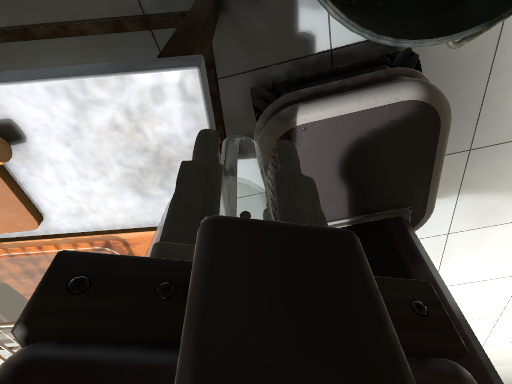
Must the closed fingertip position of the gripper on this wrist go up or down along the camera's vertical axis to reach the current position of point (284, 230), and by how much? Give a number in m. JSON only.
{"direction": "down", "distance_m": 0.025}

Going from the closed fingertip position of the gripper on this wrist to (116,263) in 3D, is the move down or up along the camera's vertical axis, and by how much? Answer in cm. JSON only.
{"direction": "down", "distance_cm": 3.4}

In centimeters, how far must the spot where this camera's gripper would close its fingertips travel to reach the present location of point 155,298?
10.2

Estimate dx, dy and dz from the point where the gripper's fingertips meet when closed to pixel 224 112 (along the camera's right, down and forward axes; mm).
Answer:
(-80, -200, 672)

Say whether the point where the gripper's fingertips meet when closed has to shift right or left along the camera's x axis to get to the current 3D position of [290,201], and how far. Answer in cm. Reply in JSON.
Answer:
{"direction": "right", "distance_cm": 1.9}

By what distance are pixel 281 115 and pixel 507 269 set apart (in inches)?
56.07

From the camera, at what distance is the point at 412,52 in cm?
68.8

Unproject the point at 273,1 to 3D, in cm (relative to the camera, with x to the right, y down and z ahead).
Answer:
(3.8, -41.8, 66.6)

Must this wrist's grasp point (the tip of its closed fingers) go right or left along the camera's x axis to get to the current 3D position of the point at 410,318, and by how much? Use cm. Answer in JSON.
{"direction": "right", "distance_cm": 4.3}

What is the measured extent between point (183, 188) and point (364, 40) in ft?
2.525

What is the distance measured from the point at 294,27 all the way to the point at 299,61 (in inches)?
3.07

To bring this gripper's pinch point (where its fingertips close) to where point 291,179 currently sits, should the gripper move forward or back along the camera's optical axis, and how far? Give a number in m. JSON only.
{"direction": "back", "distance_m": 0.033}

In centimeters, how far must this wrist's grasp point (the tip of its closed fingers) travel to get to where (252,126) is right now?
72.3

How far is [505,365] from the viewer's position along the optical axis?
84.06 inches

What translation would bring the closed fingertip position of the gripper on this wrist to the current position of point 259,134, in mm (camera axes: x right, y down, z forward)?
(14, -112, 529)

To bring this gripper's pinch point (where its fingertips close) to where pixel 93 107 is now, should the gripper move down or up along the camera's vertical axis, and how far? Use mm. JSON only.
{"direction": "up", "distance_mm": 57}

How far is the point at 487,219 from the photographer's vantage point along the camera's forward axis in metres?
1.149

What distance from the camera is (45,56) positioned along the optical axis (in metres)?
0.721

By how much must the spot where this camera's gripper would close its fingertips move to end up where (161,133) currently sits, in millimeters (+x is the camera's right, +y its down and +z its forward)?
(-83, -37, 128)

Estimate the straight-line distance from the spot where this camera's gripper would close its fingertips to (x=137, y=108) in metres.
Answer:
0.159
